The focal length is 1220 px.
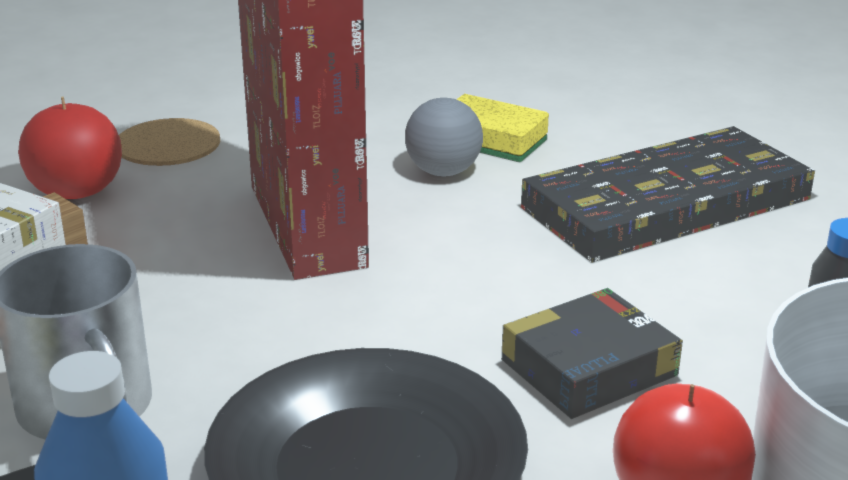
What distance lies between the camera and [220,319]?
85.6cm

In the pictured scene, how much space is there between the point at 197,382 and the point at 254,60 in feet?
0.857

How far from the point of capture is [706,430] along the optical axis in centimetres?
64.4

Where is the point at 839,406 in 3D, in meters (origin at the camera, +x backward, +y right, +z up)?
(-0.765, 0.260, -0.104)

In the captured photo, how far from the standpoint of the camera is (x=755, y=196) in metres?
0.980

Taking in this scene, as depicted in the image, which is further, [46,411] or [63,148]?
[63,148]

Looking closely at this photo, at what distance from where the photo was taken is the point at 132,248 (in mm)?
942

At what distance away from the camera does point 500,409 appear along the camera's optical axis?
0.737m

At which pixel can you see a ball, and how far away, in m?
[443,136], 1.008 m

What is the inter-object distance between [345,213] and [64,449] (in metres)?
0.392

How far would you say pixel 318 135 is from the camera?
0.851 meters

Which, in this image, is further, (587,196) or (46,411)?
(587,196)

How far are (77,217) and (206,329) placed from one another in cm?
14.9

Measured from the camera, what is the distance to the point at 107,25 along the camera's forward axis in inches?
54.25

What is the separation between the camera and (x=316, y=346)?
0.827m

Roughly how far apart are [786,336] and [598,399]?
12.2 centimetres

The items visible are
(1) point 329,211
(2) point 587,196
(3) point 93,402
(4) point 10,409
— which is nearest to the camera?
(3) point 93,402

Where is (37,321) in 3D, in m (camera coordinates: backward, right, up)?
(-0.695, -0.220, -0.046)
